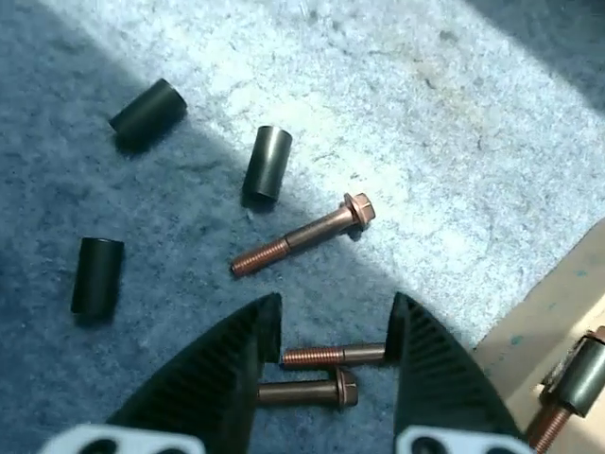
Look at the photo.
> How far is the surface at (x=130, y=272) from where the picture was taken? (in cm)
20.6
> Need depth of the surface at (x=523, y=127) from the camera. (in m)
0.237
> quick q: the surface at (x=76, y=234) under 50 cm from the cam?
Yes
